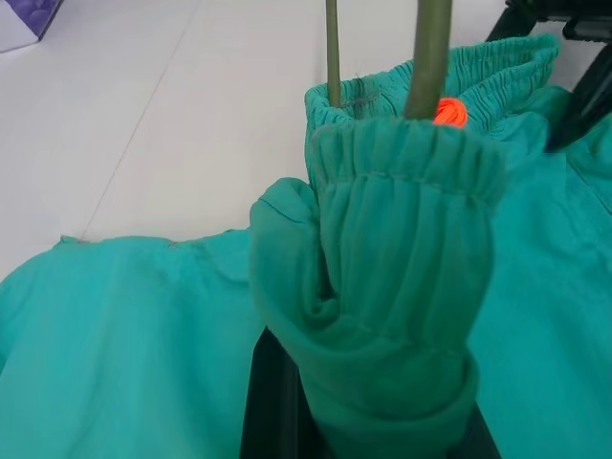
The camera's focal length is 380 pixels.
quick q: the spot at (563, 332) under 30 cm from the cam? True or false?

true

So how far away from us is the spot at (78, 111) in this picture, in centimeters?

35

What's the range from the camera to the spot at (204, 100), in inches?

12

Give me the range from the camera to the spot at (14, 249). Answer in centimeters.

27

